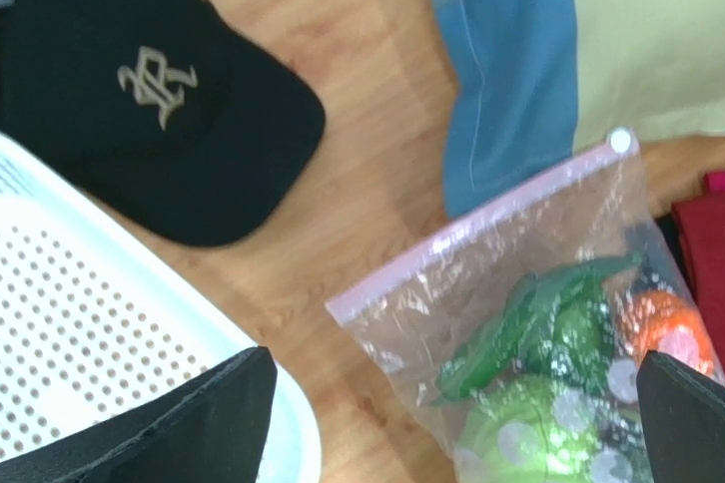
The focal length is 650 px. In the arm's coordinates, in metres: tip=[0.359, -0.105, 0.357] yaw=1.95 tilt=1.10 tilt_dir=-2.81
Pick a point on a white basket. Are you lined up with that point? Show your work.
White basket: pixel (8, 324)
Spot straight below the gripper: (414, 405)
Gap right in the picture ≈ -0.290 m
Gap up in the picture ≈ 0.053 m
Picture right, in the arm's axes = (cos(yaw), sin(yaw)) = (cos(1.95), sin(1.95)) = (-0.370, 0.929)
Picture up, in the arm's axes = (-sin(yaw), cos(yaw)) = (-0.929, -0.370)
Move = gap right × picture right + gap up × picture up = -0.290 × (-0.370, 0.929) + 0.053 × (-0.929, -0.370) = (0.058, -0.289) m
Target = tip + move = (0.359, -0.105) + (0.058, -0.289) = (0.417, -0.394) m
Length of the move = √(0.058² + (-0.289)²) = 0.295 m
Lined up (within 0.02 m)? 0.295 ≥ 0.02, so no
